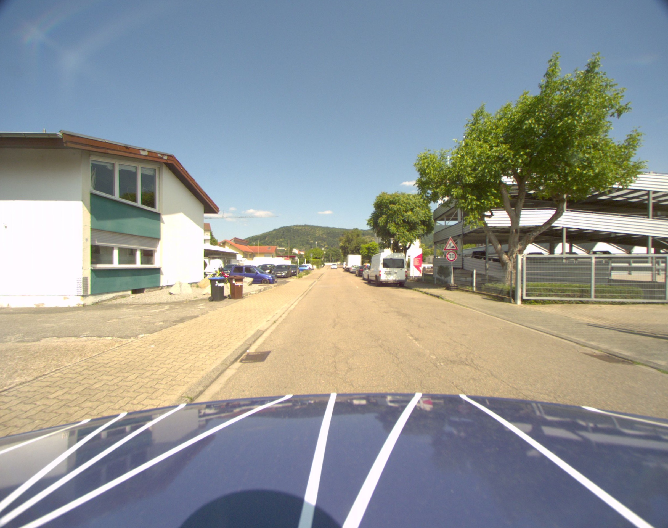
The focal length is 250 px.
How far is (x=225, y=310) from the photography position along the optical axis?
848 centimetres

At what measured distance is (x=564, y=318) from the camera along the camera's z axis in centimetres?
773

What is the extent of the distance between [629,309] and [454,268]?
1709cm

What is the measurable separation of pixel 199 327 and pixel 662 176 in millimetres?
28276

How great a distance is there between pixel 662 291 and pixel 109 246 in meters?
20.6

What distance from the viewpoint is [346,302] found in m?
10.9

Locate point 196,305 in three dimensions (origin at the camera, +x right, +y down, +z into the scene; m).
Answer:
(-5.31, 1.61, 9.73)

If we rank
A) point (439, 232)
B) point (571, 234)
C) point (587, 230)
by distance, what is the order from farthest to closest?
point (439, 232), point (571, 234), point (587, 230)

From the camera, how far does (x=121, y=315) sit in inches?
317

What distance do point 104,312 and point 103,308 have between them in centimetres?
78

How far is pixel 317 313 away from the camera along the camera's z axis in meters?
8.88

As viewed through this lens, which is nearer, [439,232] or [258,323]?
[258,323]

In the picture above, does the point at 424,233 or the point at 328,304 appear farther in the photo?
the point at 424,233

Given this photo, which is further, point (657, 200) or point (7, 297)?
point (657, 200)

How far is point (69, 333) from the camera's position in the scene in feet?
19.0

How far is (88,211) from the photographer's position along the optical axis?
890 centimetres

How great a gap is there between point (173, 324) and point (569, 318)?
11483mm

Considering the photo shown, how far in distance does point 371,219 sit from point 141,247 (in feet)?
92.0

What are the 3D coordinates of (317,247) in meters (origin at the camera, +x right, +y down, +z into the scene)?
(-5.10, -5.22, 79.89)

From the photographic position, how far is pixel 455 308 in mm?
9595

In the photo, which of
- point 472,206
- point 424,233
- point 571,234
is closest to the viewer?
point 472,206

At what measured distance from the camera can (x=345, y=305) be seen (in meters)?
10.2

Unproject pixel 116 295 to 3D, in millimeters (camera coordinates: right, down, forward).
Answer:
(-8640, 1262, 10027)
